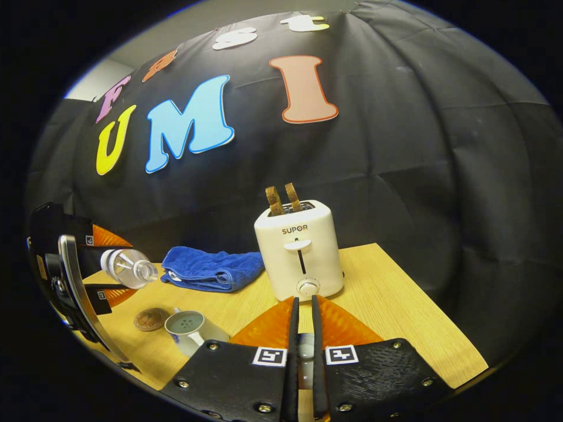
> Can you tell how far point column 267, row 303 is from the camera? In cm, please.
29.2 cm
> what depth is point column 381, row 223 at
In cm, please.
46.2 cm
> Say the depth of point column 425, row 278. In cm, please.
40.9 cm
